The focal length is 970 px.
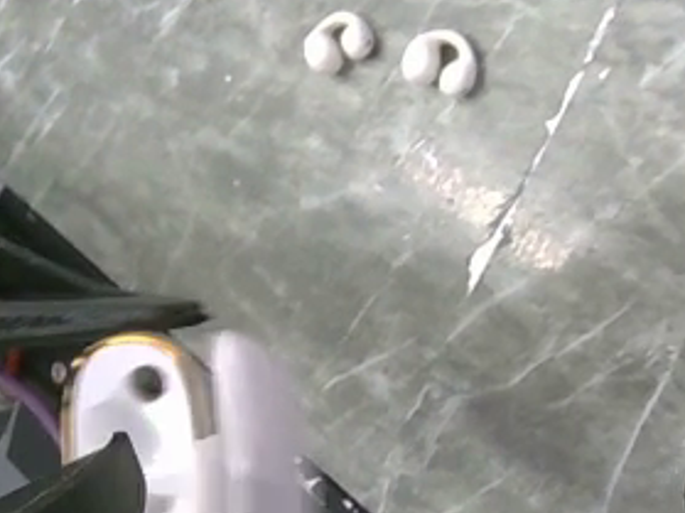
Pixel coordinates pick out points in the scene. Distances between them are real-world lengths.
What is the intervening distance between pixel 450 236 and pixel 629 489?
0.113 m

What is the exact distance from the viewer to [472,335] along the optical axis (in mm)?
355

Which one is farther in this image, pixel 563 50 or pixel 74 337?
pixel 563 50

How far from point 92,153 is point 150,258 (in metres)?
0.064

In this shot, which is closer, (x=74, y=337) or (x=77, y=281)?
(x=74, y=337)

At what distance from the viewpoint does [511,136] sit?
34.5 cm

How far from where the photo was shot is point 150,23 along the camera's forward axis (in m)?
0.461

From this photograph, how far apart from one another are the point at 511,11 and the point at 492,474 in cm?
16.7

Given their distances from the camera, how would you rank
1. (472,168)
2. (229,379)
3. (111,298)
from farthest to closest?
(472,168)
(111,298)
(229,379)

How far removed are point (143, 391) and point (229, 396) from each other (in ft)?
0.053

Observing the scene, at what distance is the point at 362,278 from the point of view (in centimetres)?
38.7

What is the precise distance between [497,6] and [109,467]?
25.6 cm

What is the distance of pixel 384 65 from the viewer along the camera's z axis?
37.8 cm

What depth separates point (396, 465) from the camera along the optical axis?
0.378m

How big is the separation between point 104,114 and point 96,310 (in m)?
0.315

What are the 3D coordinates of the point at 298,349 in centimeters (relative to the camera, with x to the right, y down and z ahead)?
(-1.8, 4.0, 40.9)

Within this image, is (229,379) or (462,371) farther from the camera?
(462,371)

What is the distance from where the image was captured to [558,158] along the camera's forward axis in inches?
13.11

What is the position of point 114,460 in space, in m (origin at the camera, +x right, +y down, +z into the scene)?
(-0.033, 0.030, 0.141)

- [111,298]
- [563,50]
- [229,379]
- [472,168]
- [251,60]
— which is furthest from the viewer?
[251,60]

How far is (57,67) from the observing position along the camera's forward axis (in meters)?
0.505

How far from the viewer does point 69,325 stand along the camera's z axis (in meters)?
0.183

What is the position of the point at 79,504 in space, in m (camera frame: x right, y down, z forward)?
(-0.034, 0.032, 0.127)
